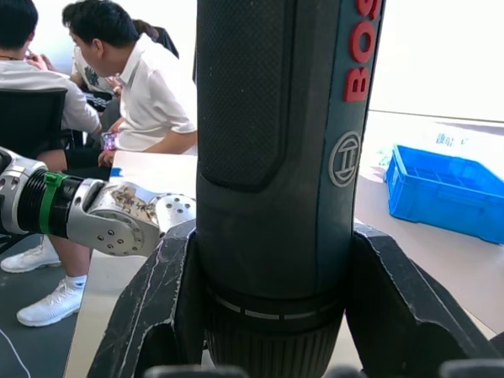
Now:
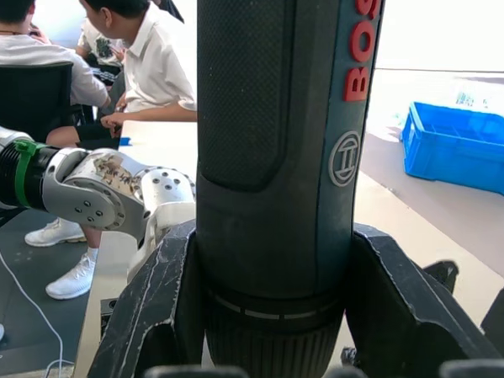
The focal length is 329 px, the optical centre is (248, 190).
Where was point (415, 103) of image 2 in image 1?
[398, 146]
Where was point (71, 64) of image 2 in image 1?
[66, 90]
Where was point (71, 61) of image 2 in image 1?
[66, 88]
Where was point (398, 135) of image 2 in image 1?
[382, 176]
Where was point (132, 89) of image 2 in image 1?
[122, 117]
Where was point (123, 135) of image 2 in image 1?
[114, 166]
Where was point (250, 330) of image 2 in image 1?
on the gripper
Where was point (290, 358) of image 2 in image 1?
on the gripper
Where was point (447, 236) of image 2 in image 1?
hidden
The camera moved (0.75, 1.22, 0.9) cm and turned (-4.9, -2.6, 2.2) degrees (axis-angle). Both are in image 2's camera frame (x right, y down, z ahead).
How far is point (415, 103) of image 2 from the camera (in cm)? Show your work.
Match in image 1: (398, 146)
Lens distortion: small
Corrected for the turn = (398, 146) rotated by (4.9, 2.6, -2.2) degrees = (417, 109)
Disparity in y = 109 − 103 = 6 px, too small to triangulate
Depth ≈ 71.6 cm
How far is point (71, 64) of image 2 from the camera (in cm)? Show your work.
Match in image 1: (66, 90)
Lens distortion: small
Corrected for the turn = (66, 90) rotated by (4.9, 2.6, -2.2) degrees = (76, 68)
Disparity in x = 76 − 71 = 5 px, too small to triangulate
Depth ≈ 105.6 cm
